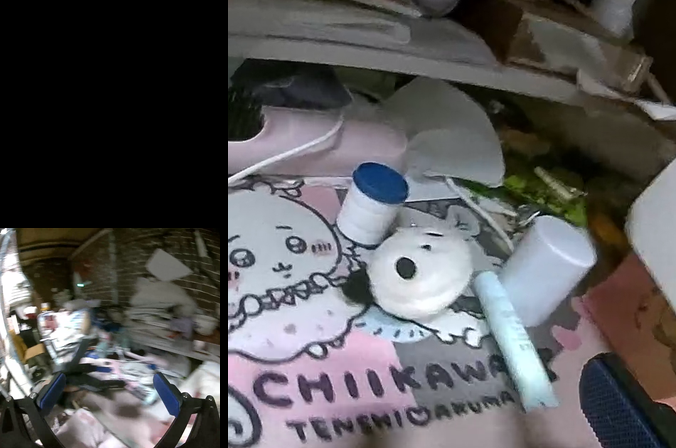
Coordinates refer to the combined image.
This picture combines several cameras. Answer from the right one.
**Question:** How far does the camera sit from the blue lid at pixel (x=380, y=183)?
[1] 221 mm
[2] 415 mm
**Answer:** 1

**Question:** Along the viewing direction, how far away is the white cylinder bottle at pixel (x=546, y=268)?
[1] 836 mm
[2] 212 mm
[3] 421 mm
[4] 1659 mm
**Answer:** 2

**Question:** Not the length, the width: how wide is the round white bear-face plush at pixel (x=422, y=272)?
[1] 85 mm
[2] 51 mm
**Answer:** 2

